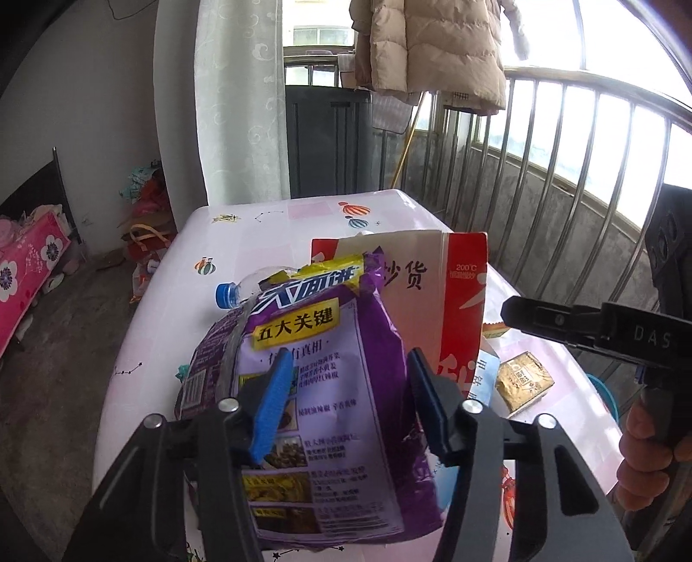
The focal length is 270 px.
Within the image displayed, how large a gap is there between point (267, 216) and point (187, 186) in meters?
0.516

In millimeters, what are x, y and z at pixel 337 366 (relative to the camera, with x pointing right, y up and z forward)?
(-4, -32, 110)

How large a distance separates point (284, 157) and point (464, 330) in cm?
93.7

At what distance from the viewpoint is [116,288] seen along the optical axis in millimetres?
1101

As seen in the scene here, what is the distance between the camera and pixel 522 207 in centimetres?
95.1

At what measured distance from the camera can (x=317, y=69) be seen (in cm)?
111.7

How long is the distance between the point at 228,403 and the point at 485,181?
1453mm

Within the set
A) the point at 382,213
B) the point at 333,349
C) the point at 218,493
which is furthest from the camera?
the point at 382,213

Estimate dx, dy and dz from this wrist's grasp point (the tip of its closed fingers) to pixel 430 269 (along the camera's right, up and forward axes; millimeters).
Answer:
(56, 50, 40)

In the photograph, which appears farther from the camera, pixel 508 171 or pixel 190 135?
pixel 508 171

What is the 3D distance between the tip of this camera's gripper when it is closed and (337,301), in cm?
3.0

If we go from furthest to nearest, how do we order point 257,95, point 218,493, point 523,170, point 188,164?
point 523,170, point 188,164, point 257,95, point 218,493

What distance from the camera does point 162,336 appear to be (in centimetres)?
27.6

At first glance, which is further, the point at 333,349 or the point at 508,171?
the point at 508,171

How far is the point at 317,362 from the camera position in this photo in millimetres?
115

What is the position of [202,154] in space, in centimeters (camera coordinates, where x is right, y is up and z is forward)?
(-41.8, 40.0, 61.8)

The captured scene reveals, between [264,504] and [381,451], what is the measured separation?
0.181 ft

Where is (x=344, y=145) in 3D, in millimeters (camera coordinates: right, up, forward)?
(-9, 565, 926)

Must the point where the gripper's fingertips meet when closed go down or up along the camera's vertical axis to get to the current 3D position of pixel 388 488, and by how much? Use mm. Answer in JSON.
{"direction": "down", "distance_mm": 38}

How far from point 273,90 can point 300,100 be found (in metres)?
0.124

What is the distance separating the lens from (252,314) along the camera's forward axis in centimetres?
15.2

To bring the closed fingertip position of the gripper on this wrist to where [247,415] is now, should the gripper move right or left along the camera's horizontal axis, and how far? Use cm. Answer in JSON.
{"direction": "left", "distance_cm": 3.0}

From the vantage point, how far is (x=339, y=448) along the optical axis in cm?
9.0

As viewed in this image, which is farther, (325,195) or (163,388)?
(325,195)

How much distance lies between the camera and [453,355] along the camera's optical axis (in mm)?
163

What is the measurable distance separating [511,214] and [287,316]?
3.995ft

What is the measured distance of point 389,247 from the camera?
0.186 m
